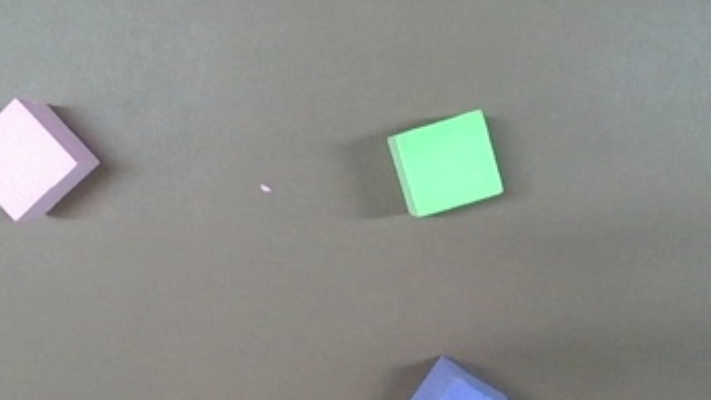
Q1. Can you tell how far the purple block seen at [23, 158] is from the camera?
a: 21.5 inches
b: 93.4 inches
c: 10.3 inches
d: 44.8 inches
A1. a

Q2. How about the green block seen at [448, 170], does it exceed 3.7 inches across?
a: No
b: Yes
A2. a

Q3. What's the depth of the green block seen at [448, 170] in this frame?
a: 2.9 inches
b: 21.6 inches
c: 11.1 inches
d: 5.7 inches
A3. b

